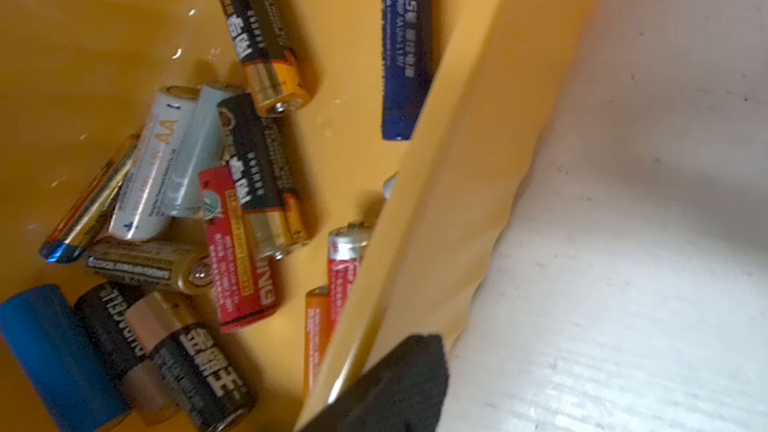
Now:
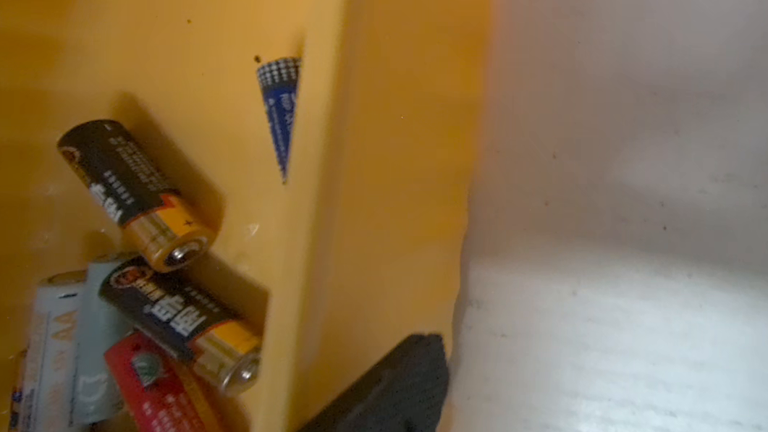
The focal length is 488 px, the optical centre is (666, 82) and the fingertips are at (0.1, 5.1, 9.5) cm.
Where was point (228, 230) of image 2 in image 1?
[320, 99]
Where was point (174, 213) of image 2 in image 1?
[288, 70]
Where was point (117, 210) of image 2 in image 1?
[247, 48]
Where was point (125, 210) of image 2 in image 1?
[252, 51]
